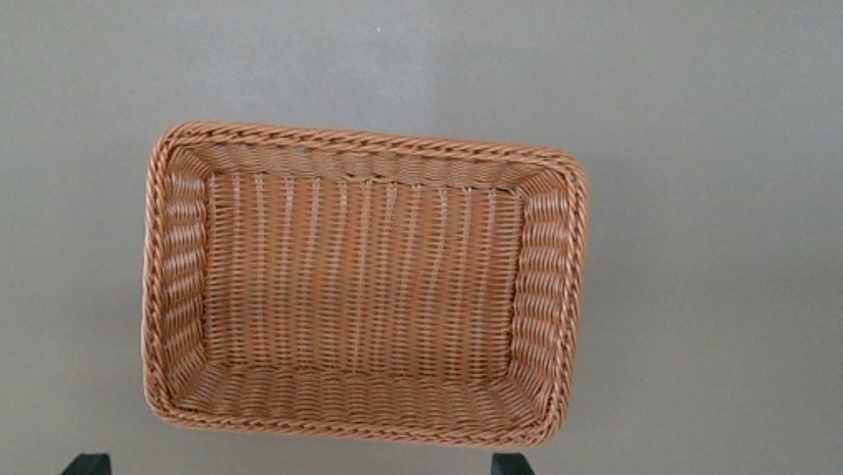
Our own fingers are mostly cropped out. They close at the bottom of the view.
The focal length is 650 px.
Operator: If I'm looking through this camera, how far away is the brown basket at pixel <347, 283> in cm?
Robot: 56.3 centimetres
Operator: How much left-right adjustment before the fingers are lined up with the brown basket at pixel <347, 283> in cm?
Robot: Right 1.3 centimetres
